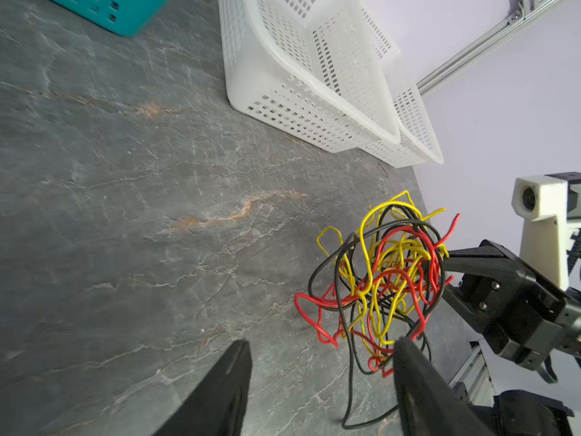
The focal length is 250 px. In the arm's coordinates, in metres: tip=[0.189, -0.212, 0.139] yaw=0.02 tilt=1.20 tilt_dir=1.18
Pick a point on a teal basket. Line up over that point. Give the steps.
Teal basket: at (122, 17)
Going straight down, the gripper lands at: (181, 367)
Error right in the image: about -0.119 m
Error up in the image: about 0.223 m
Image right, in the arm's axes = (cos(yaw), sin(yaw)) = (cos(0.02), sin(0.02)) = (1.000, 0.020)
Image up, in the arm's axes = (-sin(yaw), cos(yaw)) = (-0.020, 1.000)
Move = error right * image right + error up * image up = -0.119 * (1.000, 0.020) + 0.223 * (-0.020, 1.000) = (-0.123, 0.221) m
New position = tip + move = (0.189, -0.212) + (-0.123, 0.221) = (0.066, 0.009) m
Distance to move = sqrt((-0.123)^2 + 0.221^2) = 0.253 m
Lined up already (within 0.02 m)? 0.253 >= 0.02, so no
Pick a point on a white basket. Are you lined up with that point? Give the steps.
White basket: at (304, 75)
Going straight down, the gripper lands at: (181, 367)
Error right in the image: about 0.004 m
Error up in the image: about 0.202 m
Image right, in the arm's axes = (cos(yaw), sin(yaw)) = (cos(0.02), sin(0.02)) = (1.000, 0.020)
Image up, in the arm's axes = (-sin(yaw), cos(yaw)) = (-0.020, 1.000)
Move = error right * image right + error up * image up = 0.004 * (1.000, 0.020) + 0.202 * (-0.020, 1.000) = (0.000, 0.202) m
New position = tip + move = (0.189, -0.212) + (0.000, 0.202) = (0.189, -0.010) m
Distance to move = sqrt(0.000^2 + 0.202^2) = 0.202 m
Lined up (within 0.02 m)? 0.202 >= 0.02, so no
